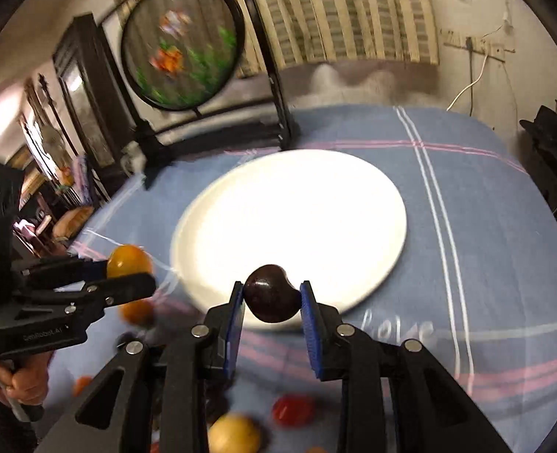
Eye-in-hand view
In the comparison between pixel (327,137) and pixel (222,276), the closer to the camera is pixel (222,276).
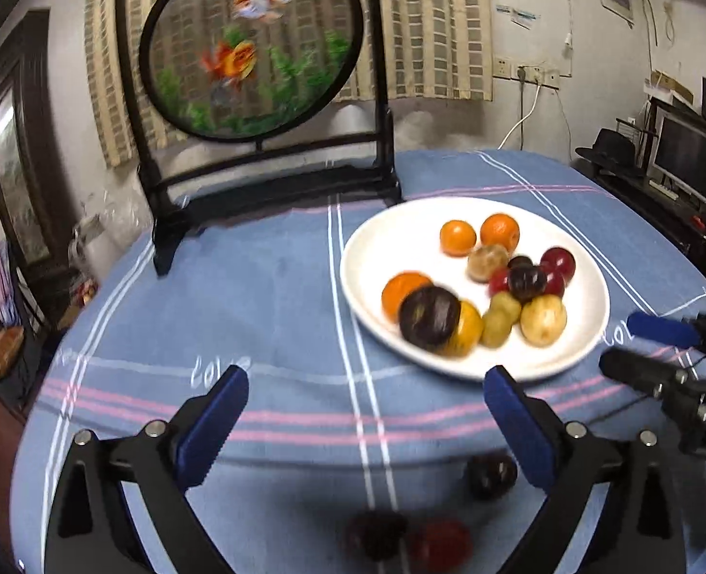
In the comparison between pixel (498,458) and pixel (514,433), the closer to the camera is pixel (514,433).
